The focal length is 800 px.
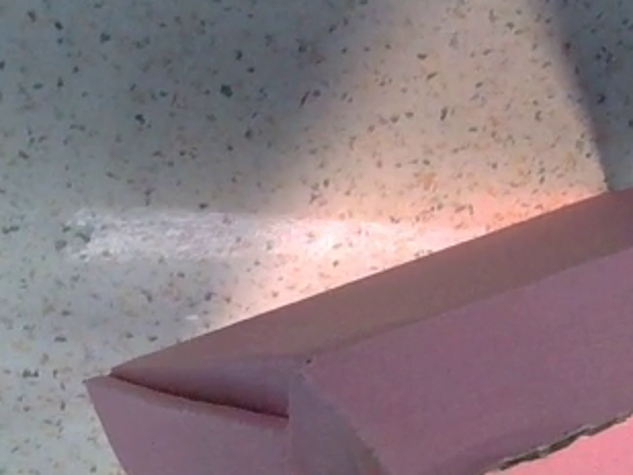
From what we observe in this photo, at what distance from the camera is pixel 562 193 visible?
293mm

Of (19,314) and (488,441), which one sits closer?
(488,441)

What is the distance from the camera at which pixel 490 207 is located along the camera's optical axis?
292mm

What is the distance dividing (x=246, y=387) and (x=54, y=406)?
18.2 centimetres

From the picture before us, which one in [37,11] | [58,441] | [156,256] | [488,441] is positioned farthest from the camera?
[58,441]

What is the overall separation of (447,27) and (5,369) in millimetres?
190

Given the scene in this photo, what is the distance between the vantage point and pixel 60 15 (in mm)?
232

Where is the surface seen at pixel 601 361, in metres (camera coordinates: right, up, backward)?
(0.039, -0.017, -0.108)

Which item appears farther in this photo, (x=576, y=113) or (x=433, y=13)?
(x=576, y=113)

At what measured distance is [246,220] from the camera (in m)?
0.274

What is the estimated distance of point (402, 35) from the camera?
0.254m

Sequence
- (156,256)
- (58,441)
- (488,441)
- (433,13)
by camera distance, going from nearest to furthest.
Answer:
(488,441) < (433,13) < (156,256) < (58,441)

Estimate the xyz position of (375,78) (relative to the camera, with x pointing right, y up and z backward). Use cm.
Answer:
(1.9, 5.1, -25.9)

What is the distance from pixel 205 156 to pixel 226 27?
1.65 inches

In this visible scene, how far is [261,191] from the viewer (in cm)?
27.0

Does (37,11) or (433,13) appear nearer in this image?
(37,11)

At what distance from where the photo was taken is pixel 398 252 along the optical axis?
29.2 cm

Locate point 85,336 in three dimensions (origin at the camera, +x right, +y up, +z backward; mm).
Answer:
(-80, -35, -282)

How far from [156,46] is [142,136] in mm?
29

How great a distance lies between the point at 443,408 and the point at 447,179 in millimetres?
188

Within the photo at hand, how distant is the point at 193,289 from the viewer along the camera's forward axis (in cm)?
28.2

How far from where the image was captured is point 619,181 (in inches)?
11.64
